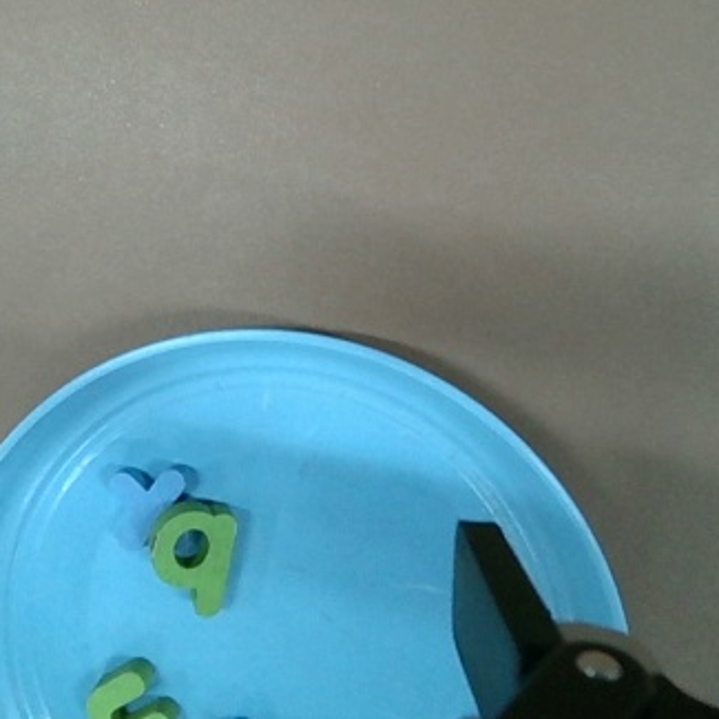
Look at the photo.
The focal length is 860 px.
how far in front of the tool tip is the blue plate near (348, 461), along the approach
A. 26 inches
B. 14 inches
C. 7 inches
D. 4 inches
D.
In the direction the gripper is pointing, how far off is the small green letter near (195, 565)?
A. 21 inches
B. 3 inches
C. 11 inches
D. 6 inches
B.
